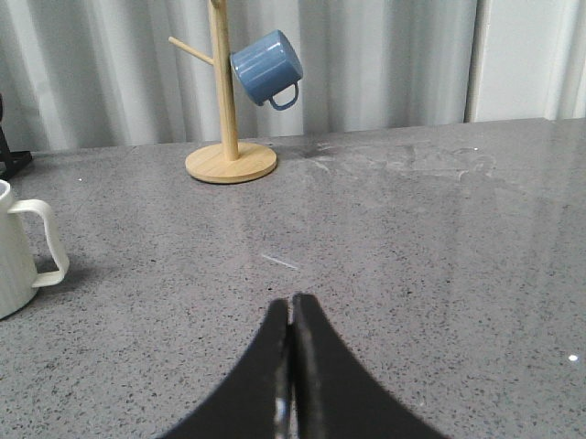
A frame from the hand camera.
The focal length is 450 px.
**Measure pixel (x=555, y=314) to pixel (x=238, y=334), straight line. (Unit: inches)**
approximately 9in

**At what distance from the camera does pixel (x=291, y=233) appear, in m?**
approximately 0.46m

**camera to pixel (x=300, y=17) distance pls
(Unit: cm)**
approximately 69cm

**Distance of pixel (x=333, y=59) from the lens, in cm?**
approximately 74cm

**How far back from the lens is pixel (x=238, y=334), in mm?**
approximately 334mm

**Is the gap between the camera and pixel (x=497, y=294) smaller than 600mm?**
yes

